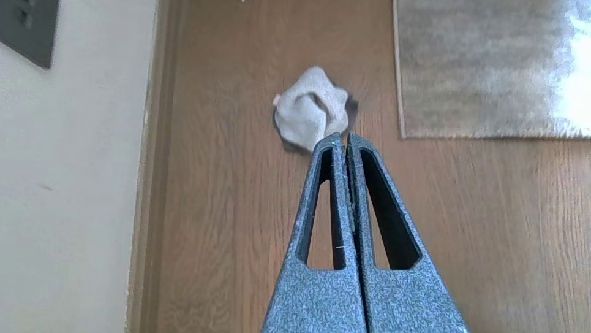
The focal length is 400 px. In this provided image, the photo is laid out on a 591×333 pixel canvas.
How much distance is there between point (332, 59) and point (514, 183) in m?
0.378

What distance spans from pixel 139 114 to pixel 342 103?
322 mm

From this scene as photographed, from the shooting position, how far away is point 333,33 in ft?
2.382

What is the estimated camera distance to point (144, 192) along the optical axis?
0.609 metres

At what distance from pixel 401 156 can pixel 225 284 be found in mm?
360

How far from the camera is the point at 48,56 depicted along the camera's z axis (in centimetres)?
39.0

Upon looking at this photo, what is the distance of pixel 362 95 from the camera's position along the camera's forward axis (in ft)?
2.300

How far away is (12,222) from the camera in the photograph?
0.351m

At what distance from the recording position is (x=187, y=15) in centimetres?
74.4

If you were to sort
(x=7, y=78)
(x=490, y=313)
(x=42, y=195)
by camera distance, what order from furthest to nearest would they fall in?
1. (x=490, y=313)
2. (x=42, y=195)
3. (x=7, y=78)

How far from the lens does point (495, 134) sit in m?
0.670

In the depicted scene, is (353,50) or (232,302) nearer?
(232,302)

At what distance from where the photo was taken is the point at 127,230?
1.877 ft

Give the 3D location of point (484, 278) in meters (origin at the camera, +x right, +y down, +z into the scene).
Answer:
(0.305, 0.180, 0.632)

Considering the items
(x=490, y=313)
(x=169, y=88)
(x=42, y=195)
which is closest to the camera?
(x=42, y=195)

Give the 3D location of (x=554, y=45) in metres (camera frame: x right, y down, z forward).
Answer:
(0.462, -0.217, 0.696)

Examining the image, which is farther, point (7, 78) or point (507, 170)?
point (507, 170)

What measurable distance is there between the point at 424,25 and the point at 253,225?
465 mm

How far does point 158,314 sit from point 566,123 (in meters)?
0.746

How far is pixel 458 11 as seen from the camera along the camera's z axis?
716mm

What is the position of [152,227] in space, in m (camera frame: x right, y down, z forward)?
(-0.221, 0.094, 0.623)

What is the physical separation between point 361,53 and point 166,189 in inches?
16.26
